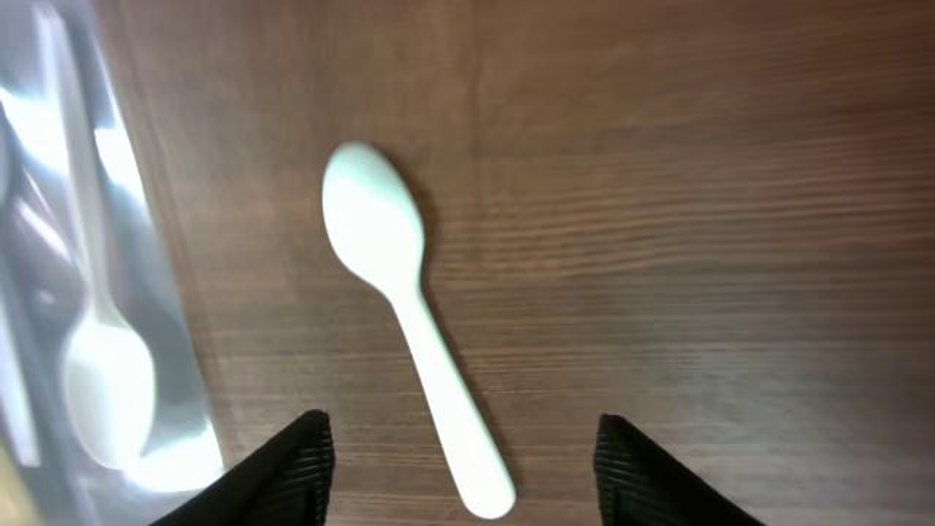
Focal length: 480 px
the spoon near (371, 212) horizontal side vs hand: left
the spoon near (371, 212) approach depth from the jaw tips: 4in
